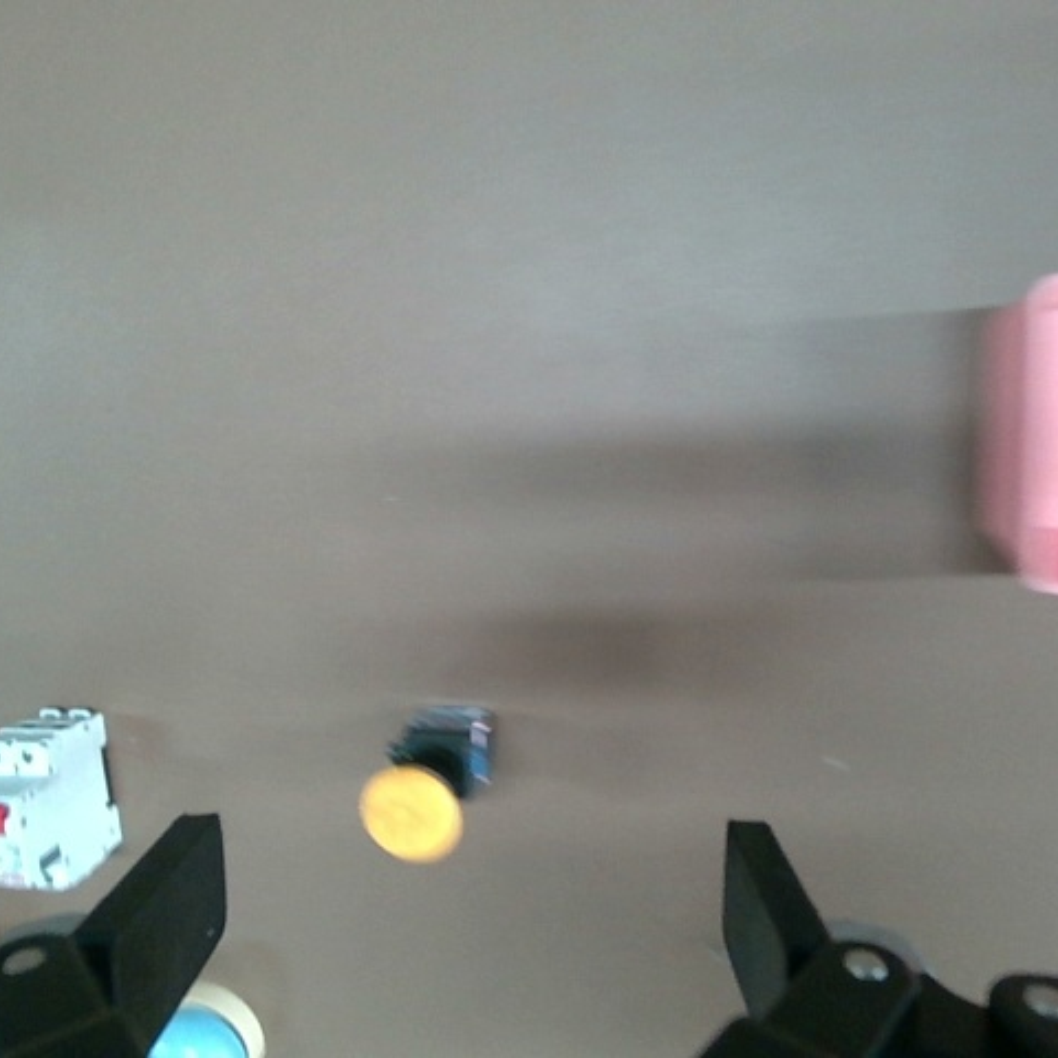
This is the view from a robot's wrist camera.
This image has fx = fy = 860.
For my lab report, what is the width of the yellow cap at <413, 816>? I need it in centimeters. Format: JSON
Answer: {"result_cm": 4.3}
